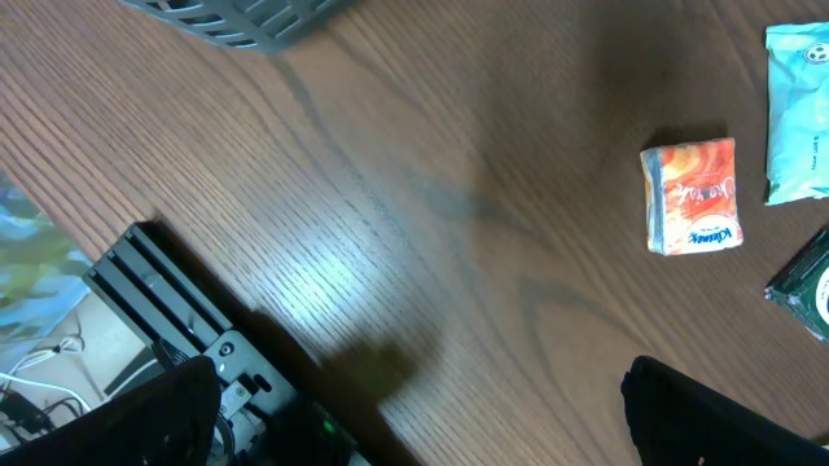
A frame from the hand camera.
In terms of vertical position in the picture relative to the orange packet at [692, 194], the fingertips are further down.
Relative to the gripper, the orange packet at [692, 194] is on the right.
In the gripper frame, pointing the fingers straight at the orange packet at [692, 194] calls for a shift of 17.8 cm right and 2.4 cm down.
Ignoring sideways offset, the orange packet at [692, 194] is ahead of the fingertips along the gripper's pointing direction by 18.4 cm.
